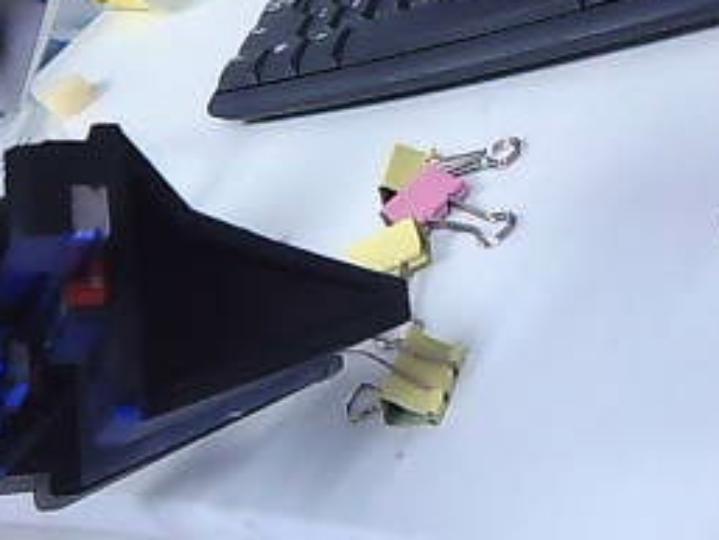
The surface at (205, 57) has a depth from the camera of 65.6 cm.
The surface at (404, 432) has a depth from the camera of 33.3 cm.
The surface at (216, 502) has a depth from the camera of 35.3 cm.
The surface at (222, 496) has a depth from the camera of 35.4 cm.
